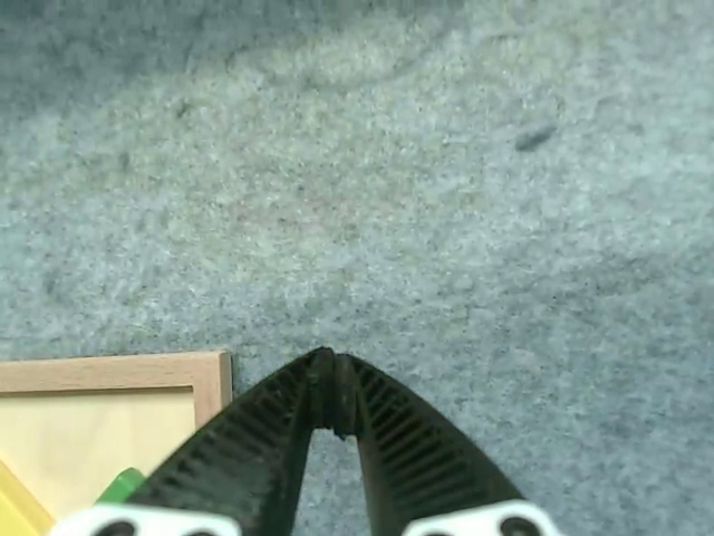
depth of the spot at x=260, y=143
Report lengths in millimeters. A rough figure will do.
=> 177 mm
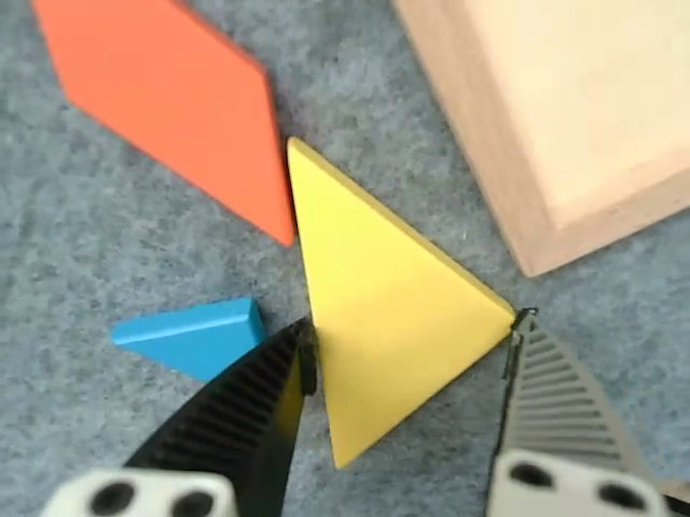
depth of the spot at x=237, y=148
Report lengths in millimeters. A rough figure will do.
=> 90 mm
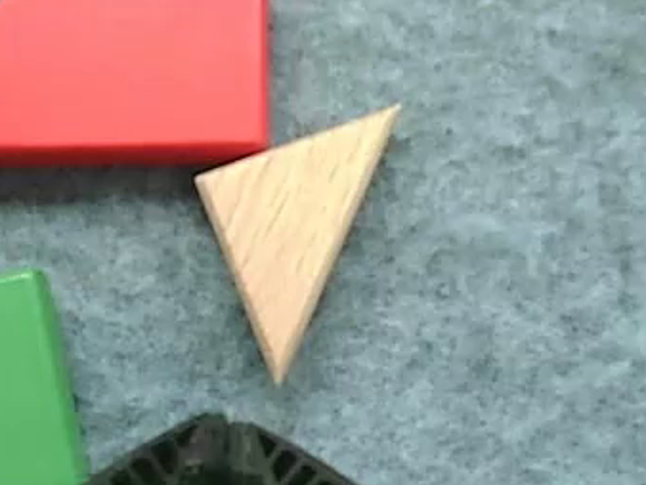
depth of the spot at x=625, y=466
Report lengths in millimeters. A rough figure will do.
=> 137 mm
